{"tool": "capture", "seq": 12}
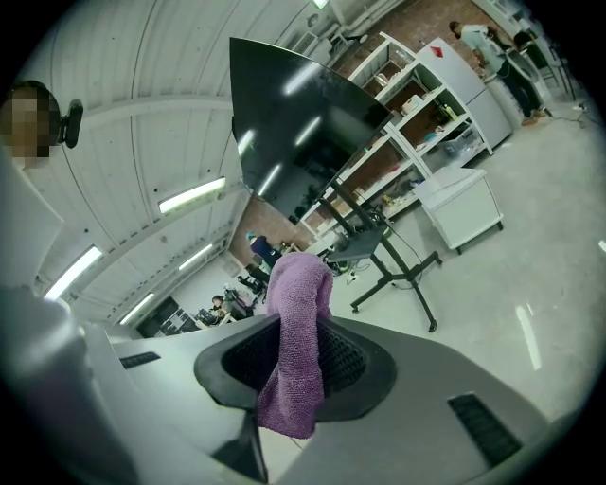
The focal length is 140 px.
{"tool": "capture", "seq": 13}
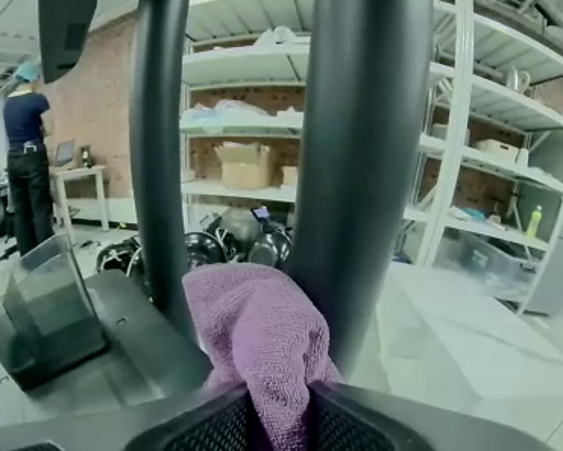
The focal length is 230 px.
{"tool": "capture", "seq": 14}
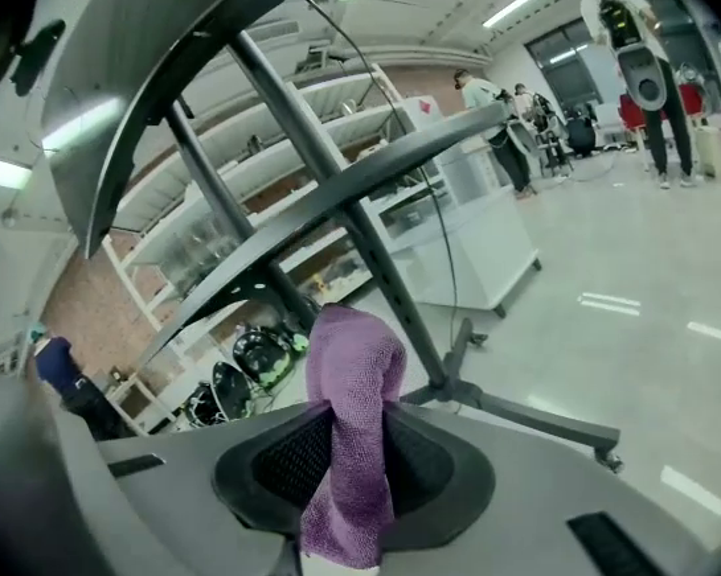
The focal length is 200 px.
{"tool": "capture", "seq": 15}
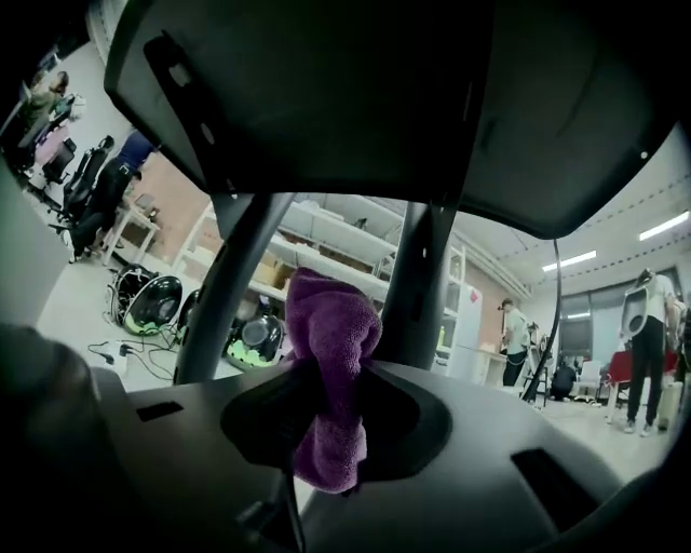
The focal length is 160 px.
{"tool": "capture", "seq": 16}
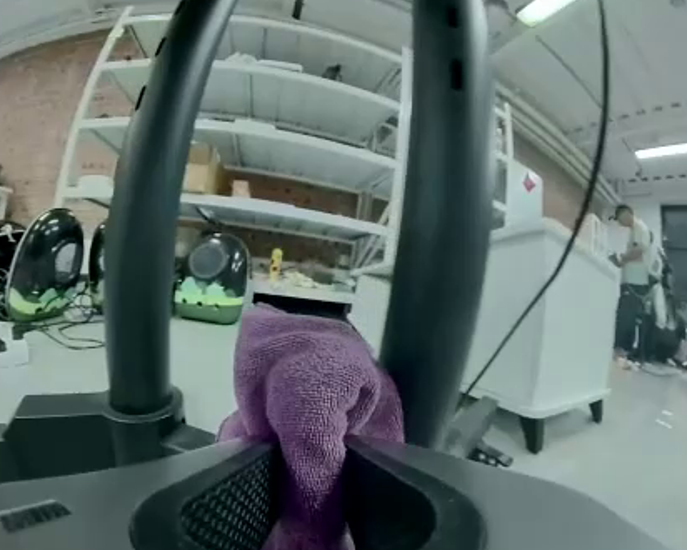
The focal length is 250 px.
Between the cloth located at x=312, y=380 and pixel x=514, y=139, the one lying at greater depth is pixel x=514, y=139.
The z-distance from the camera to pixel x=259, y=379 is 0.1 m.
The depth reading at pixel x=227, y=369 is 0.6 m.
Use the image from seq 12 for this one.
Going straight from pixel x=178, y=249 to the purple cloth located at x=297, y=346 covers 4.6 m.
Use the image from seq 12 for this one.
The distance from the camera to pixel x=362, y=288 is 1.5 m.
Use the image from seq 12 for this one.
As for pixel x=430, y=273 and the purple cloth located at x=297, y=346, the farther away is pixel x=430, y=273.
